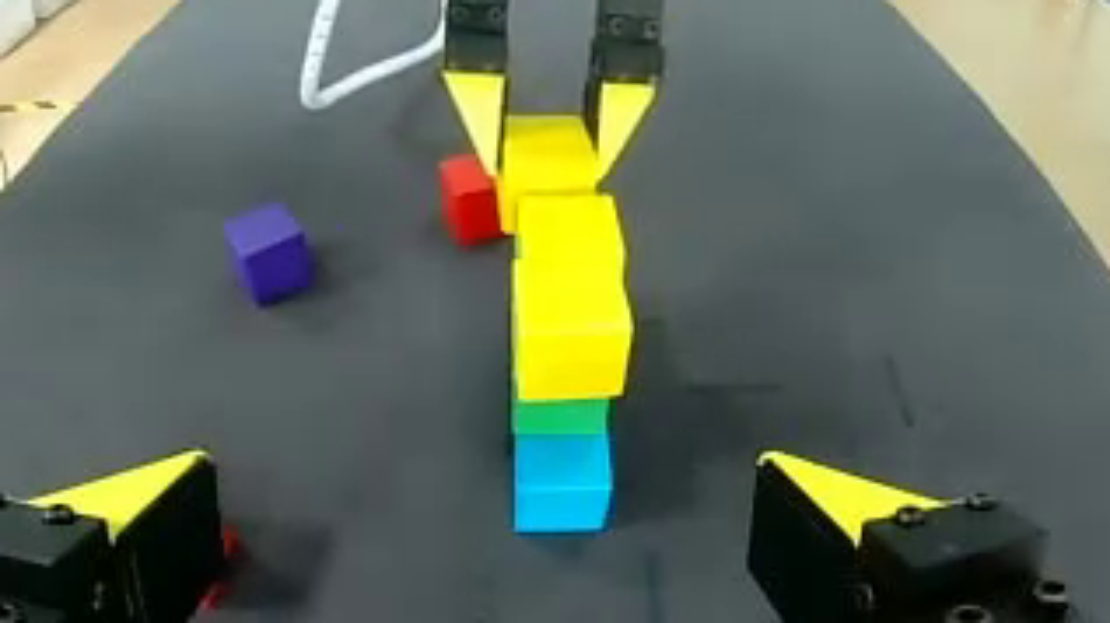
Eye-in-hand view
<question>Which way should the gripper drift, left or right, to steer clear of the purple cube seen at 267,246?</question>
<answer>Right.</answer>
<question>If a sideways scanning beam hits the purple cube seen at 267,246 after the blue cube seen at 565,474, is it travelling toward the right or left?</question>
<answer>Left.</answer>
